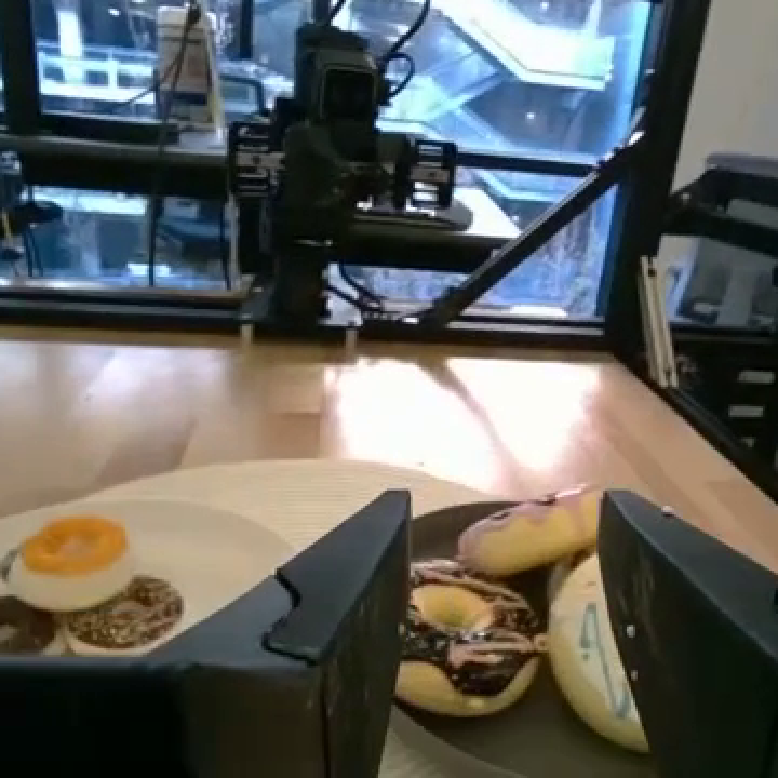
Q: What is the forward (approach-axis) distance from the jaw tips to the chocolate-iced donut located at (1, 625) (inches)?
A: 5.2 inches
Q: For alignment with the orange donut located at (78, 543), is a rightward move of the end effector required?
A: no
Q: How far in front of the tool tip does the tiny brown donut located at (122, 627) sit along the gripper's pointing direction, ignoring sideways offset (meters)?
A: 0.139 meters
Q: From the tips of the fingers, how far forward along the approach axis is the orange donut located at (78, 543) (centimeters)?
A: 15.7 centimeters
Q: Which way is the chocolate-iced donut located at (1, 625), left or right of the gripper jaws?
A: left
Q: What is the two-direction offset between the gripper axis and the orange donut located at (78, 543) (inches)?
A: left by 6.5 inches / down by 4.0 inches
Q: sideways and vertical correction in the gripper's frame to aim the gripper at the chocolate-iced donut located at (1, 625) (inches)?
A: left by 7.5 inches / down by 4.9 inches
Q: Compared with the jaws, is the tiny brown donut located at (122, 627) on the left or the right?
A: left
